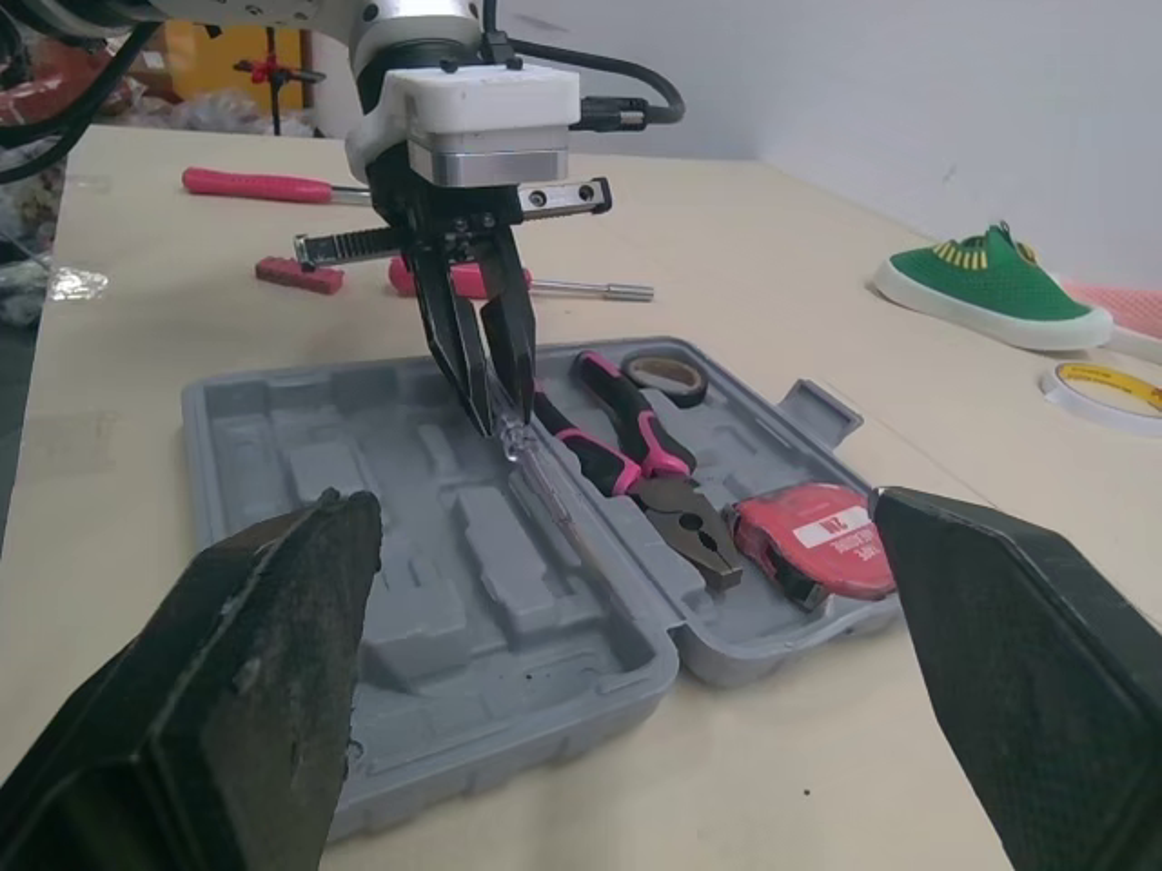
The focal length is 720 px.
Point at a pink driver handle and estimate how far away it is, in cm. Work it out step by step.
Pixel: (211, 182)
Edges: (182, 179), (332, 194)
Size in the image = sqrt((332 - 182)^2 + (194 - 179)^2) = 151 px
True size ≈ 10.5 cm
Depth = focal length * true size / size in the image = 720 * 10.5 / 151 = 50.1 cm
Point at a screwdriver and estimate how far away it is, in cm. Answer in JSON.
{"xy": [571, 289], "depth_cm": 47.1}
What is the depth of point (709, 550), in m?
0.252
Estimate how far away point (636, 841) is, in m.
0.179
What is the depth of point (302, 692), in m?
0.069
